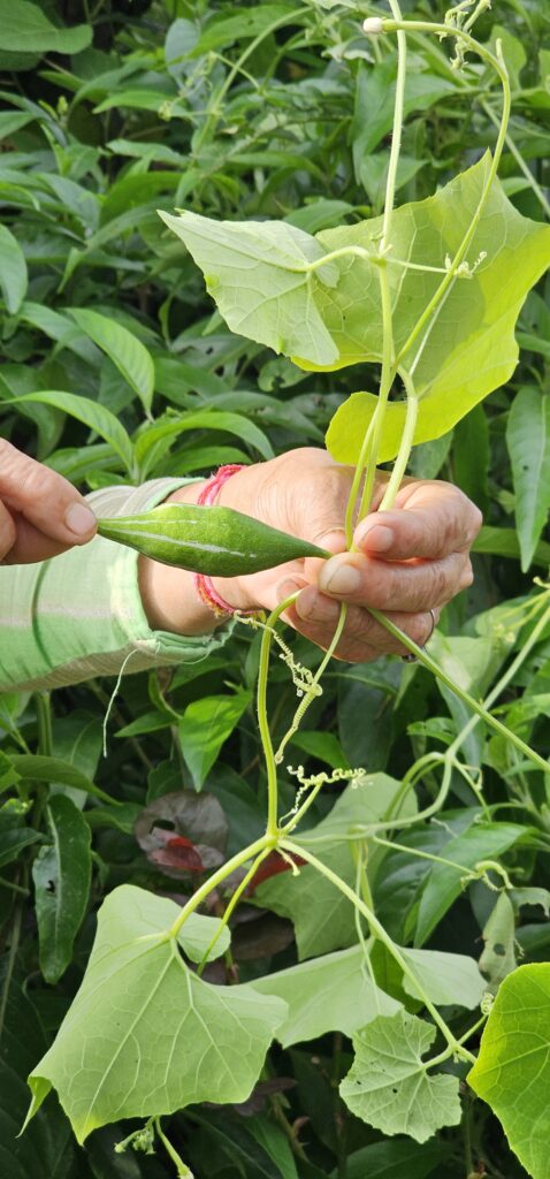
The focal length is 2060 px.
the depth at the large green leaf near (x=152, y=1025)? [meters] 1.03 metres.
What's the additional depth of the spot at pixel (x=319, y=925) compared with the spot at pixel (x=455, y=390)? [meters] 0.40 metres.
Please compute the straight-line distance between the spot at pixel (x=319, y=925) and the large green leaf near (x=152, y=1025). [meters] 0.35 metres.
Distance of the spot at pixel (x=94, y=652) from the lens? [meters] 1.32 metres.
Let me know the depth of the spot at pixel (x=447, y=986). [meters] 1.21 metres.
How far off is the spot at pixel (x=455, y=390) from the spot at pixel (x=94, y=652)? [meters] 0.43 metres.
